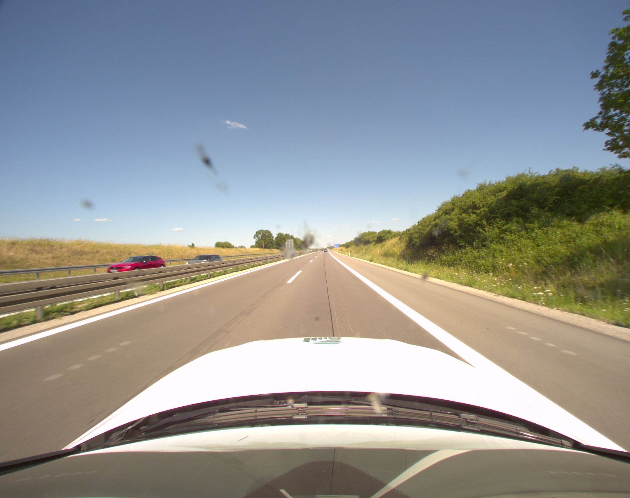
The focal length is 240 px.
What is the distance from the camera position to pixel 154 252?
33706 millimetres

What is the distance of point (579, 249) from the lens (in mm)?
8682

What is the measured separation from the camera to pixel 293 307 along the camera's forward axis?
6291 millimetres

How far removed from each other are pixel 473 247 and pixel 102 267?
29644 mm

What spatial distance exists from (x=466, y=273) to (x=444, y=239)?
6.15 meters

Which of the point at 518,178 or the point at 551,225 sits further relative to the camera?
the point at 518,178

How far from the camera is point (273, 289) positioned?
9.06m

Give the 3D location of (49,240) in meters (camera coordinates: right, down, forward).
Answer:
(-29.00, -0.71, 25.35)

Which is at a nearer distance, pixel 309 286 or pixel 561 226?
pixel 309 286

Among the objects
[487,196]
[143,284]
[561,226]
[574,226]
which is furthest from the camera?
[487,196]

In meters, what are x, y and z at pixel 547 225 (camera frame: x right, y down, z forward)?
(10.40, -0.98, 10.73)

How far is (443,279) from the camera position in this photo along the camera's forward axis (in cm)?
1179

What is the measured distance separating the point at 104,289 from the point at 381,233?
4366cm

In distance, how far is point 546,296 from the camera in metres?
6.92

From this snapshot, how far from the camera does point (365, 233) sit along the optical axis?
7208 cm

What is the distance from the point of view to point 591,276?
7.37 m

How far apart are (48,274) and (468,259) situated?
30682mm

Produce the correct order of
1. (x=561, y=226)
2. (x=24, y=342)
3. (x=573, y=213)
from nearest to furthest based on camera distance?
(x=24, y=342), (x=561, y=226), (x=573, y=213)

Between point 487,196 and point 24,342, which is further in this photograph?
point 487,196

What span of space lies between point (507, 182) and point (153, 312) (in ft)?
66.1

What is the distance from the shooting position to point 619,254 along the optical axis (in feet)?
24.4

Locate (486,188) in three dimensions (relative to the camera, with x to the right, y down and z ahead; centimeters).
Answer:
(1338, -464, 1882)

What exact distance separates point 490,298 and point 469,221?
905cm
